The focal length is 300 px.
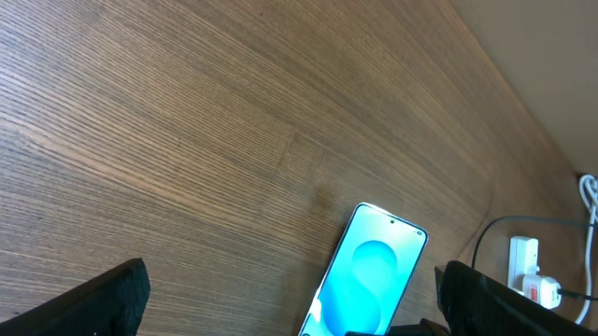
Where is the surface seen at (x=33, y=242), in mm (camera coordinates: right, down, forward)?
(-158, 43, 177)

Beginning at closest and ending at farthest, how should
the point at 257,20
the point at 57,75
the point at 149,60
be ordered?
1. the point at 57,75
2. the point at 149,60
3. the point at 257,20

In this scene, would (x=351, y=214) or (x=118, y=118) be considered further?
(x=351, y=214)

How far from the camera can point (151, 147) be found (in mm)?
212

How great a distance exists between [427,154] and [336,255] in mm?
190

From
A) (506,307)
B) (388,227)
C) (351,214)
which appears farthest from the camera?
(351,214)

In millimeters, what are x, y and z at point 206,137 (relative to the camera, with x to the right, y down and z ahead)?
(-72, -24, 233)

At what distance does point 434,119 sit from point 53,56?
386 millimetres

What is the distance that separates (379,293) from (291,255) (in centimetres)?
8.6

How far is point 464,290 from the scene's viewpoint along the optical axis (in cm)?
8.3

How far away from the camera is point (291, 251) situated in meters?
0.274

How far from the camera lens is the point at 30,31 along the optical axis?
0.583 ft

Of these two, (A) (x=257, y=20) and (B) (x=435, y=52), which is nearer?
(A) (x=257, y=20)

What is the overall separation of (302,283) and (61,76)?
0.241 metres

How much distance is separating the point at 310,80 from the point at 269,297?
0.200 meters

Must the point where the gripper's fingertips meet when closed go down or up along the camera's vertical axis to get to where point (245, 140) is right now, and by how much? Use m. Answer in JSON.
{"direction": "up", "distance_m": 0.057}

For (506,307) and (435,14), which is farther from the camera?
(435,14)

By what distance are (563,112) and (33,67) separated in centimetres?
72.6

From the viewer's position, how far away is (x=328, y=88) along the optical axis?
298 millimetres

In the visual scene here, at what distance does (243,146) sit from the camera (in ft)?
0.820

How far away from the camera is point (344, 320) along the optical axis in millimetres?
271

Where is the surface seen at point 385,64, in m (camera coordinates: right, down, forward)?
(0.097, -0.118, 0.342)

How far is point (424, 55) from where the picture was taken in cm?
38.2

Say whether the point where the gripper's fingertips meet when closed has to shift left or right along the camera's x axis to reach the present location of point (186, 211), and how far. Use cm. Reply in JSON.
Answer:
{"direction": "left", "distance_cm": 8.3}

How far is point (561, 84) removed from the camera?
1.570ft

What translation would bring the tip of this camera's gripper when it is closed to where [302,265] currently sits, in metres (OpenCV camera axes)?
(0.004, 0.056, 0.185)

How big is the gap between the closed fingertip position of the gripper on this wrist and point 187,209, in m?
0.154
